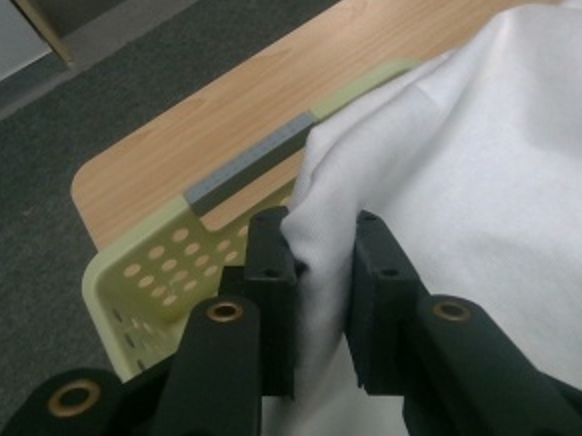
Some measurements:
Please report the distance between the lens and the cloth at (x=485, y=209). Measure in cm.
11.0 cm.
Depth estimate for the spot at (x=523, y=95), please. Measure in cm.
13.0 cm.
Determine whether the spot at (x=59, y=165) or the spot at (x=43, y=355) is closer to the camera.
The spot at (x=43, y=355).
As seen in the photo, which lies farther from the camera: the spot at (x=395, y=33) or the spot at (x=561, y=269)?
The spot at (x=395, y=33).
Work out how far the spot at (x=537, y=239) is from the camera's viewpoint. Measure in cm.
10.4 cm.
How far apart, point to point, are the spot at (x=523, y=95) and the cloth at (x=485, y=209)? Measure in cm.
4.4 cm.
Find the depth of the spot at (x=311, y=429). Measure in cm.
8.5 cm.
